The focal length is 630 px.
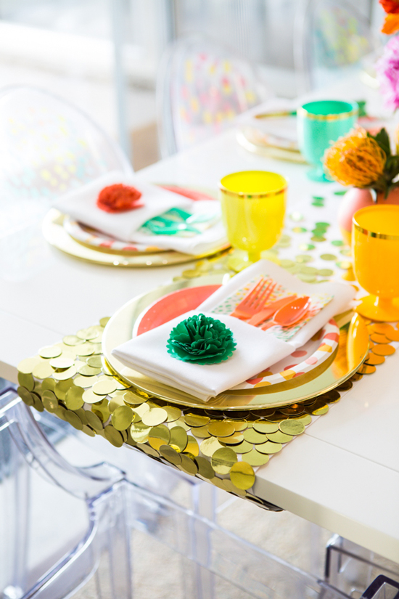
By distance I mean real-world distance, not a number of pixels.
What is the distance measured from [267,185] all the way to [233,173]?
58 mm

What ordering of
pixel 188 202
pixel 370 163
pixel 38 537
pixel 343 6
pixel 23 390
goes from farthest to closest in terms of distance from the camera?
pixel 343 6, pixel 38 537, pixel 188 202, pixel 370 163, pixel 23 390

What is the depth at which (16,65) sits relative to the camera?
102 inches

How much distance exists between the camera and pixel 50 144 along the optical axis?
57.4 inches

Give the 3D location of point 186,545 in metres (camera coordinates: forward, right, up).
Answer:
(1.17, -0.02, -0.46)

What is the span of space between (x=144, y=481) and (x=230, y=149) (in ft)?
2.50

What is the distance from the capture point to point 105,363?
757 mm

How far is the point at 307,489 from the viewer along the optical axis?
590mm

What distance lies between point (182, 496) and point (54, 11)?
2220mm

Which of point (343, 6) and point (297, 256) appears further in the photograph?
point (343, 6)

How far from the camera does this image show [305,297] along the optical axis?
812 mm

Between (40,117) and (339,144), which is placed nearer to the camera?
(339,144)

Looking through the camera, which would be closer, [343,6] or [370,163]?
[370,163]

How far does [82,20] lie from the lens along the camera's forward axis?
287 cm

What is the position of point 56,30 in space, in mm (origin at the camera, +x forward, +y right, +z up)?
(2781, -632, 1190)

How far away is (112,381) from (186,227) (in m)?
0.42

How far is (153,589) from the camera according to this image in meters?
1.41

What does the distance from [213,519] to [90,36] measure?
244 cm

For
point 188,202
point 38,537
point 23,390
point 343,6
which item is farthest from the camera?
point 343,6

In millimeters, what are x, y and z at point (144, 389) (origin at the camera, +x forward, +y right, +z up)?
(689, -61, -99)

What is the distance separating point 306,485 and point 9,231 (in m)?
0.80

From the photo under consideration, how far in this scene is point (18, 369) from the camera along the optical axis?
752 millimetres

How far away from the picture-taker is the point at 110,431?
2.22ft
